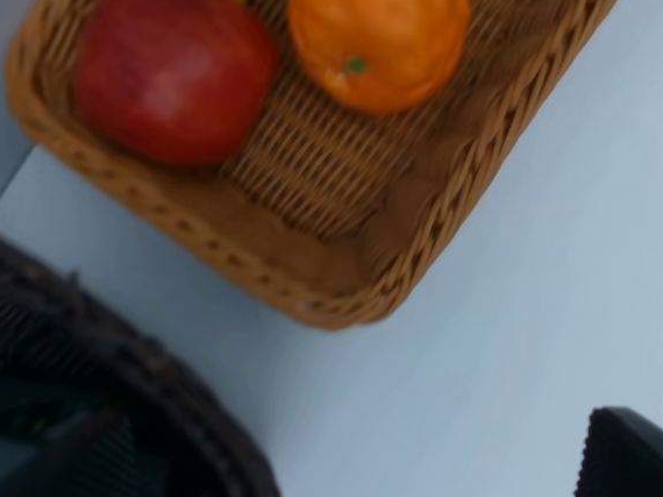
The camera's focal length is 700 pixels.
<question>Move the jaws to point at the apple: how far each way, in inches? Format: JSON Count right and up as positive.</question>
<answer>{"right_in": -2.5, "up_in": 1.5}</answer>
